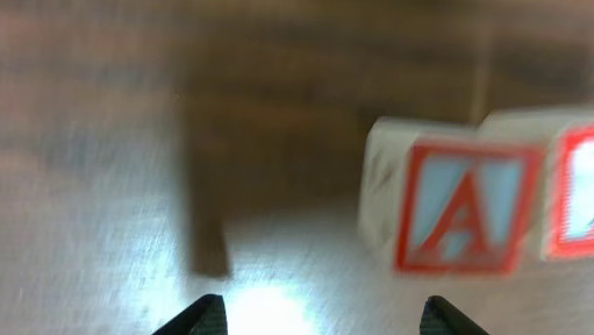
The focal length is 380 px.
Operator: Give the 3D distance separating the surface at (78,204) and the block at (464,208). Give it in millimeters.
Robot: about 95 millimeters
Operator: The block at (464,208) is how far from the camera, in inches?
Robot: about 3.1 inches
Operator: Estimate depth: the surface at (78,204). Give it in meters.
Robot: about 0.101 meters
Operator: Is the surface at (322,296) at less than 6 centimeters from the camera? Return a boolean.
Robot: false
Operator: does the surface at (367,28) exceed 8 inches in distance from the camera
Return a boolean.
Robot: false
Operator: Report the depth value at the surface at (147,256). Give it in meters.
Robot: about 0.105 meters
